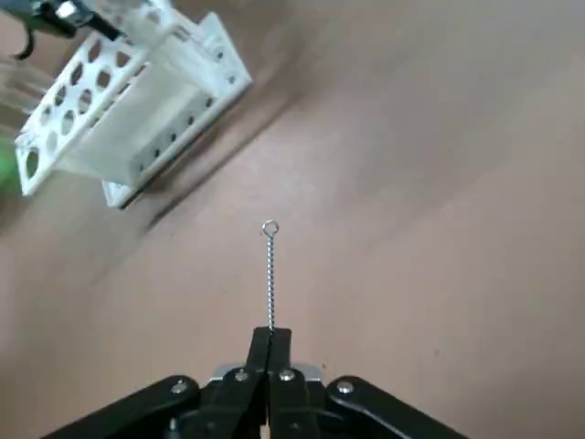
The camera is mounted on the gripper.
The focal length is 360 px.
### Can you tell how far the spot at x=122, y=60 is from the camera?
0.264 meters

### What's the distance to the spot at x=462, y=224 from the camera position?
0.222 meters

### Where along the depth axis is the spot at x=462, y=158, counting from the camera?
0.227 meters

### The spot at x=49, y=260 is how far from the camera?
0.467 meters

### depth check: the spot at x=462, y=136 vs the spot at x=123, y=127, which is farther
the spot at x=123, y=127

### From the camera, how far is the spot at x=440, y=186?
0.232 meters

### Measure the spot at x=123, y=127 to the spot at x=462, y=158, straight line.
0.286 meters

